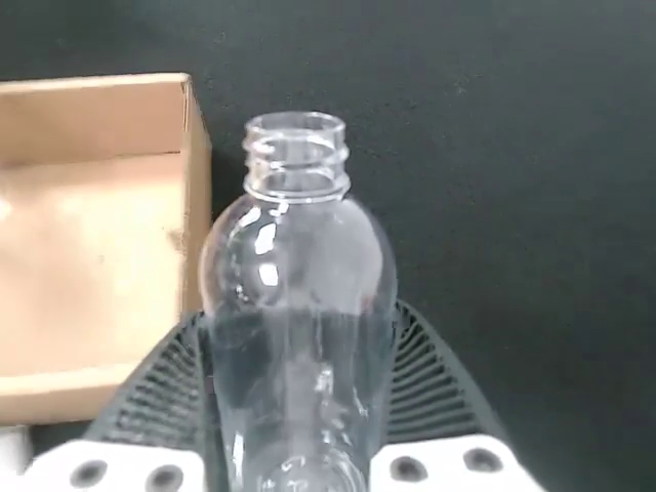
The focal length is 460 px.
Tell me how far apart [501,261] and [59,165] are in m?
0.25

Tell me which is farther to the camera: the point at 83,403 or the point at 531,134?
the point at 531,134

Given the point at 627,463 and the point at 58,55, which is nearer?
the point at 627,463

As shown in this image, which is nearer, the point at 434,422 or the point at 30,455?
the point at 434,422

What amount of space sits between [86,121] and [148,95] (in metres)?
0.04

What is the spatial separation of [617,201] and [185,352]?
0.712ft

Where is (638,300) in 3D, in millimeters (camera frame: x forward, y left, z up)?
(207, -141, -26)

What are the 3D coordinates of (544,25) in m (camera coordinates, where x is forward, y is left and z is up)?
(0.296, -0.142, 0.138)

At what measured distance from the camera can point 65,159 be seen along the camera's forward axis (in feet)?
0.88

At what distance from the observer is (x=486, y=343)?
20.5 centimetres

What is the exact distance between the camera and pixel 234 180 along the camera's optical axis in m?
0.26

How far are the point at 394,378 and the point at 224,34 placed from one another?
10.88 inches

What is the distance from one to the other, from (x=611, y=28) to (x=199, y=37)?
26.6 centimetres

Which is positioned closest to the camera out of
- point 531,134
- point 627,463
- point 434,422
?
point 434,422

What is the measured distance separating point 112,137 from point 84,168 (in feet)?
0.09

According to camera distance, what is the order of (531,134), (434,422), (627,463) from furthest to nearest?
(531,134) > (627,463) > (434,422)

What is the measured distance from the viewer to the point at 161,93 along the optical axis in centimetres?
23.8

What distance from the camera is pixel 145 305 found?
8.84 inches

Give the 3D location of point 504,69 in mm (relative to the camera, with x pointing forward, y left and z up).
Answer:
(280, -110, 104)

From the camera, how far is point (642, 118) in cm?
25.6

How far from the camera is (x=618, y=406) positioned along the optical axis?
189 mm

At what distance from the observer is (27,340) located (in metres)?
0.22

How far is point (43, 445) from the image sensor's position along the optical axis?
19.8 centimetres
